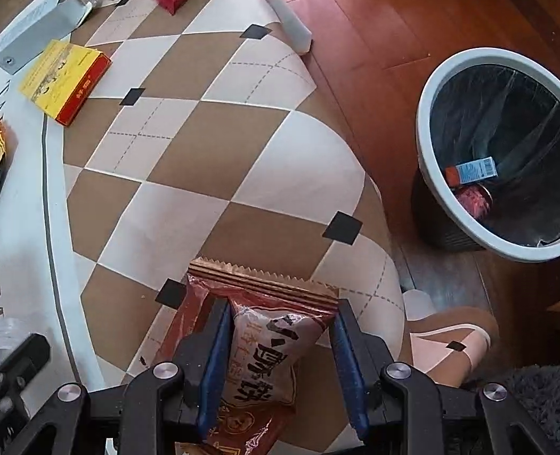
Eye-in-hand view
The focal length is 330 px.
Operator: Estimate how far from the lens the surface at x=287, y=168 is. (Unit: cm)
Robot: Depth: 14.3 centimetres.
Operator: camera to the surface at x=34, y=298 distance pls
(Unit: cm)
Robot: I'd say 16.5 centimetres.
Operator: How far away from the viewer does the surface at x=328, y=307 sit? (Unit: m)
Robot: It's roughly 0.116 metres from the lens.
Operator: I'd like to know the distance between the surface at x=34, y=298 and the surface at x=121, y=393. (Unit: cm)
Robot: It comes to 14.6 centimetres.
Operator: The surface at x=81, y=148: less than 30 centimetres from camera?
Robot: Yes
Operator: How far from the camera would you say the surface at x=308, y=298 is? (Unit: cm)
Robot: Depth: 11.8 centimetres.
